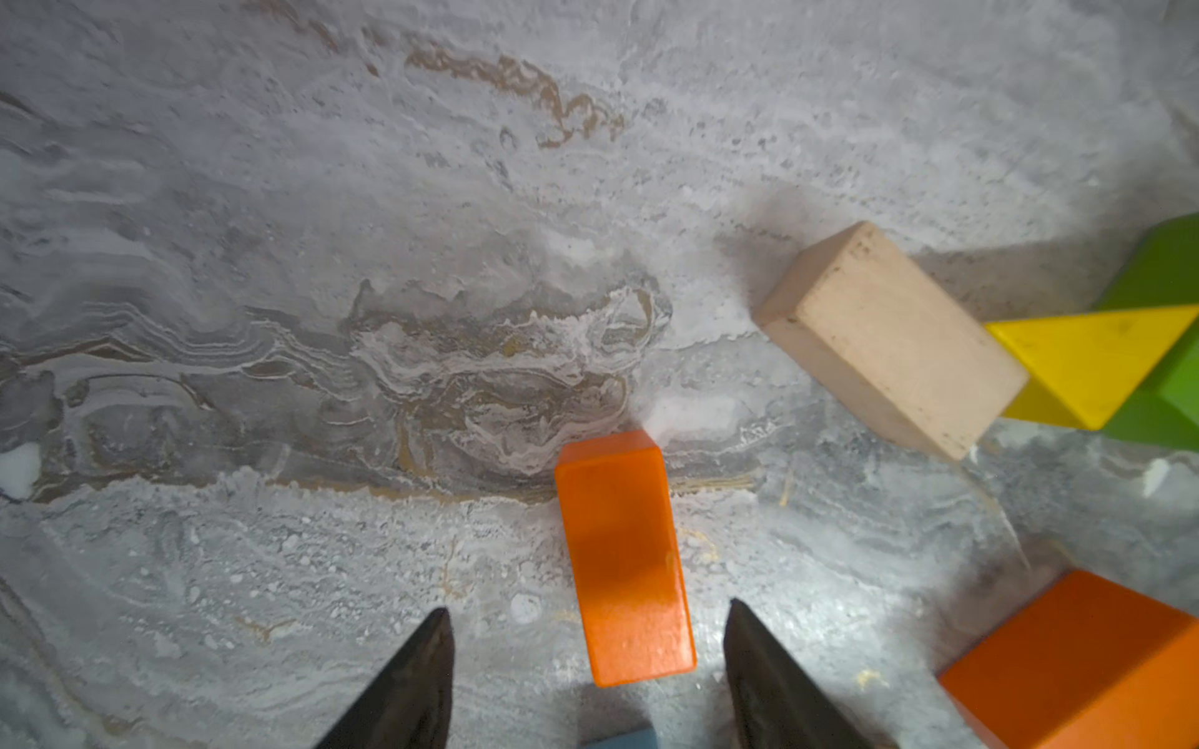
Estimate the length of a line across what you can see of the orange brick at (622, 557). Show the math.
Actual size ≈ 2.8 cm
Endpoints: (572, 567), (677, 548)
Size in pixels = √((677 - 572)² + (567 - 548)²) = 107 px
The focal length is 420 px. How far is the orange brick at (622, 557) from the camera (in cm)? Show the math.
Distance from the camera = focal length · actual size / size in pixels = 420 · 2.8 / 107 = 11.0 cm
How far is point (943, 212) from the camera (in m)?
0.132
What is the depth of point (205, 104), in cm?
13.0
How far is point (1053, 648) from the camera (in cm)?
12.8
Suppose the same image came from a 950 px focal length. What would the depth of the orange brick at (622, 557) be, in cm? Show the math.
Distance from the camera = focal length · actual size / size in pixels = 950 · 2.8 / 107 = 24.9 cm
